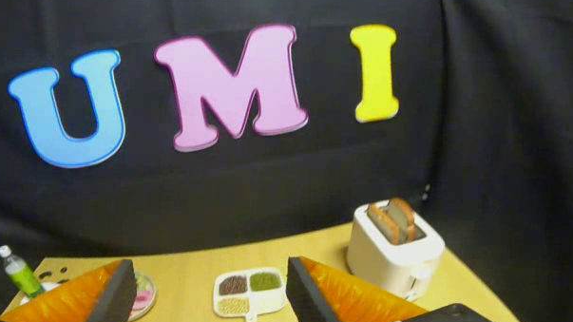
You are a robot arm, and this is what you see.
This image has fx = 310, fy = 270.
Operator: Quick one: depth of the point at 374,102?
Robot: Roughly 81.0 centimetres from the viewpoint.
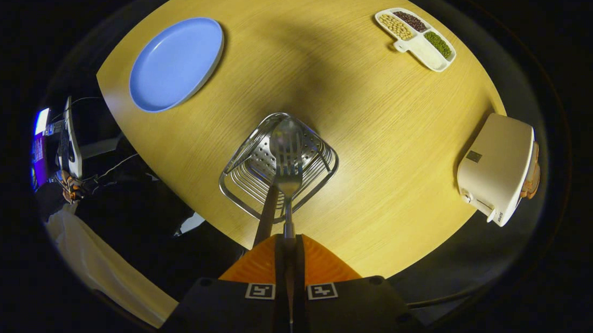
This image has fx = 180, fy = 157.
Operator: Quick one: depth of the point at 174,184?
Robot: Roughly 28.6 centimetres from the viewpoint.
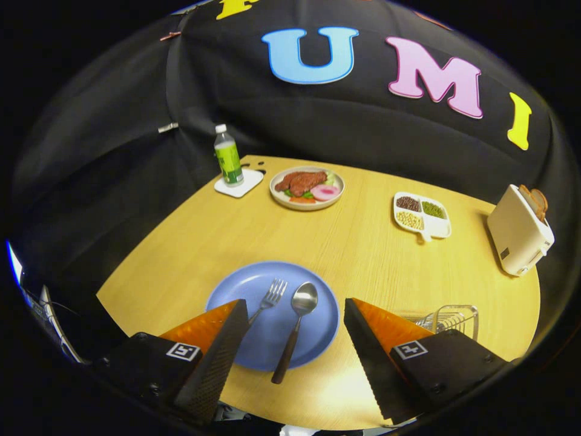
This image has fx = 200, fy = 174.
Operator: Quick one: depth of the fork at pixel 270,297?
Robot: Roughly 28.9 centimetres from the viewpoint.
